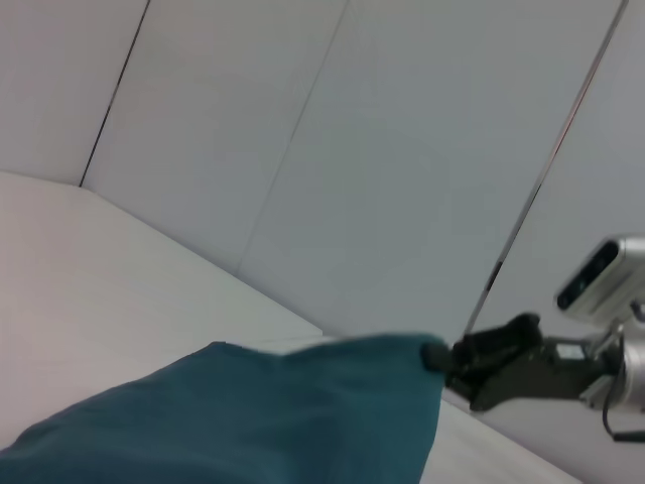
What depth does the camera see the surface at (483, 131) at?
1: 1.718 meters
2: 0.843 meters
2
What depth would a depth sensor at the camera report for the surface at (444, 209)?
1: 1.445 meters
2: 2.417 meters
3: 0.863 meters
3
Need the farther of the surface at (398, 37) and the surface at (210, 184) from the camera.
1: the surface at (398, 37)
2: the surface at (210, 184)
2
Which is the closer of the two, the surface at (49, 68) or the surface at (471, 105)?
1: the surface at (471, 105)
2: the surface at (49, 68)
1
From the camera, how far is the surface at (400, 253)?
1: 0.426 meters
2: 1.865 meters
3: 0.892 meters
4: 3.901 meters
3
